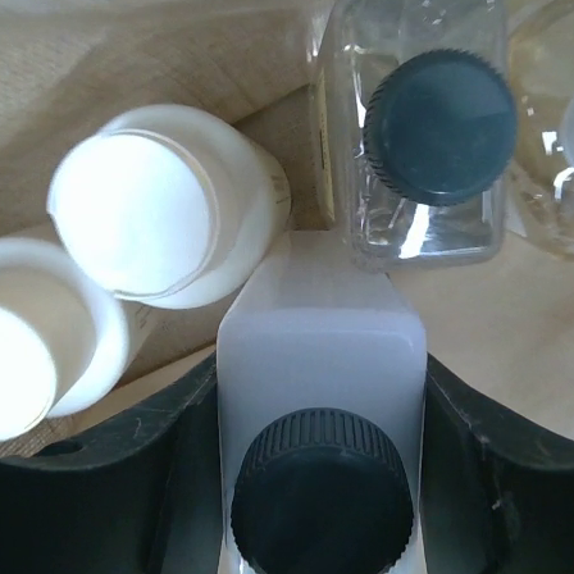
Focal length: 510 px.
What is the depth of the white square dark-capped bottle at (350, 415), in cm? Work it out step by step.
Actual size ≈ 4.5 cm
Endpoints: (219, 415), (422, 415)
Size in the image = 422 − 219 = 203 px
Distance = focal length × actual size / size in the image = 510 × 4.5 / 203 = 11.3 cm
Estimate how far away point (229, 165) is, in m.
0.154
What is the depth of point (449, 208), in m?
0.131
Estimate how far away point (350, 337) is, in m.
0.109
